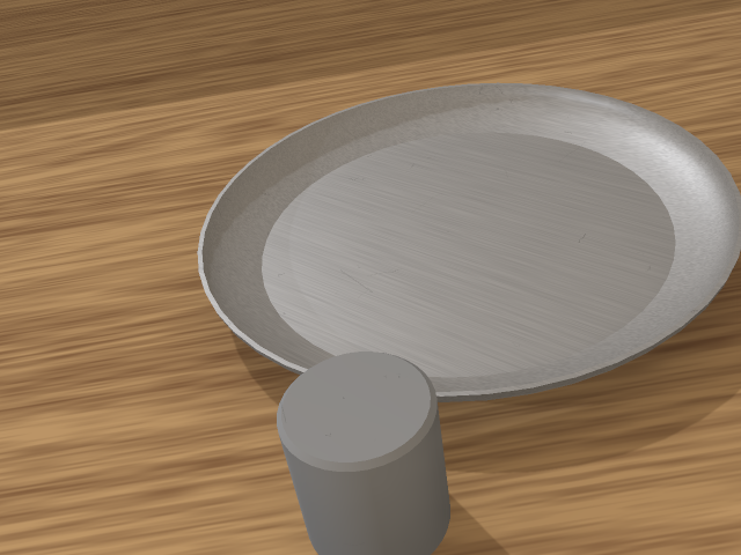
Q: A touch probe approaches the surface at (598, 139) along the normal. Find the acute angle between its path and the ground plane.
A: 68°
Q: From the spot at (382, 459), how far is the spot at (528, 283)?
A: 10 cm
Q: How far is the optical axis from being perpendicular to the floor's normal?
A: 38°
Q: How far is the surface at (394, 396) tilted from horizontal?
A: 0°
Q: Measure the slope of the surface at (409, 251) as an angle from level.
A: 0°
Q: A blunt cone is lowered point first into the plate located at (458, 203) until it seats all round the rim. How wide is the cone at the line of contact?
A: 15 cm
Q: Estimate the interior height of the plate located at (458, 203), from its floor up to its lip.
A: 1 cm
